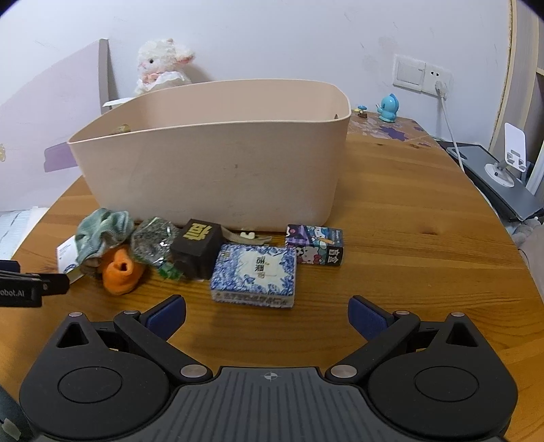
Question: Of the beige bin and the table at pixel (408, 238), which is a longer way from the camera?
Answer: The farther one is the table.

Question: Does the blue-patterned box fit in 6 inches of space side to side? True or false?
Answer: True.

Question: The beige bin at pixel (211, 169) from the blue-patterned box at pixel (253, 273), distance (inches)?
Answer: Straight line: 3.4 inches.

